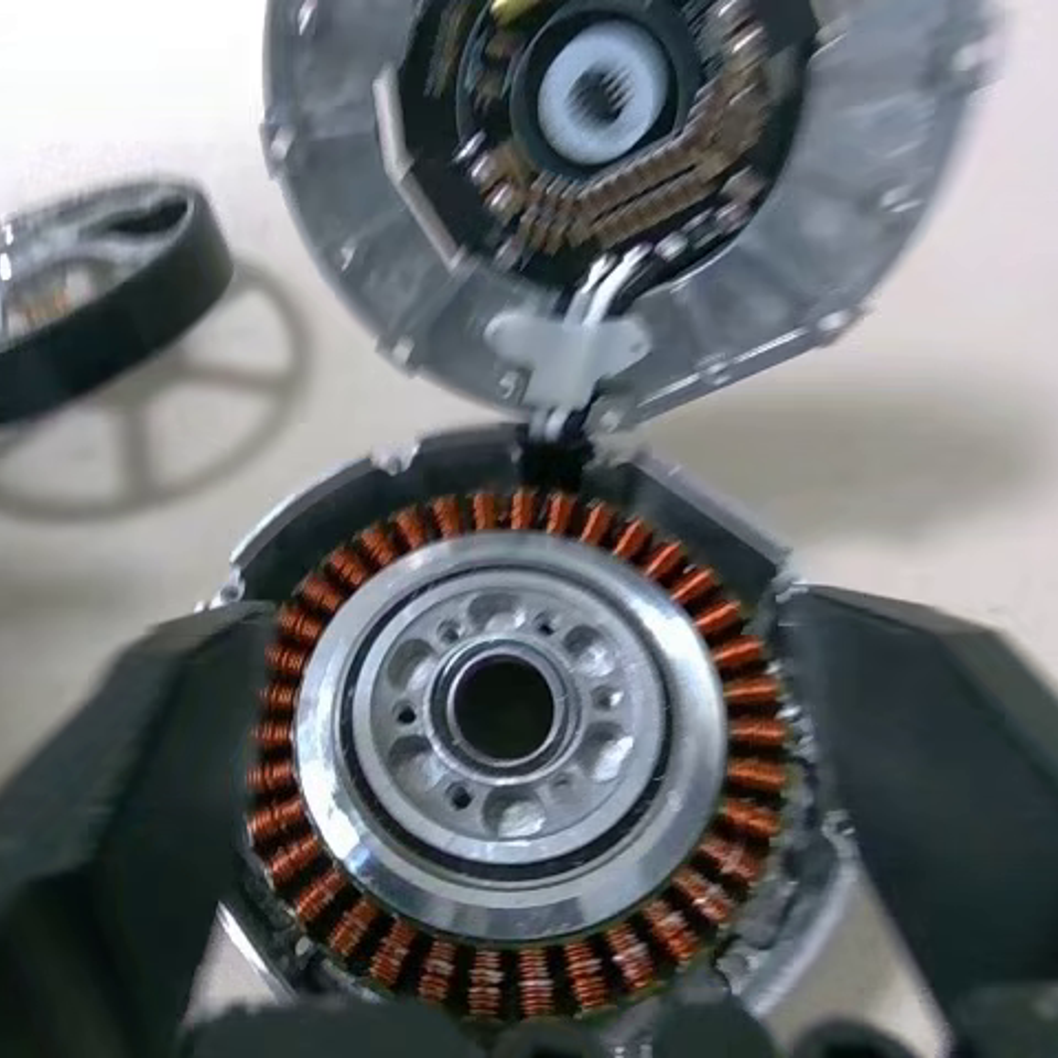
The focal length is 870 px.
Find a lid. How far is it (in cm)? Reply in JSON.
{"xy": [609, 208], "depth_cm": 12.2}
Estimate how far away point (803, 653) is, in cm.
10.5
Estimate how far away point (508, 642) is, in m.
0.13
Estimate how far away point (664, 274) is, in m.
0.12
